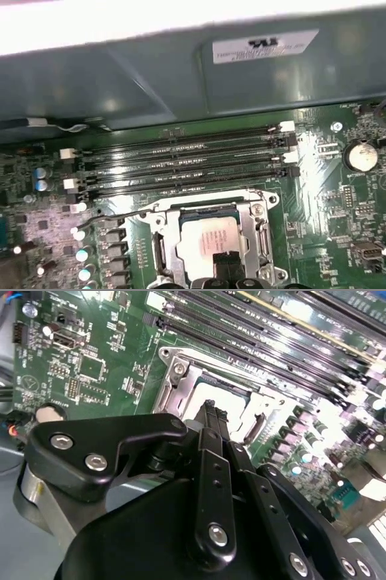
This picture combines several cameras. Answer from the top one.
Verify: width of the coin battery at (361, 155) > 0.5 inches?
yep

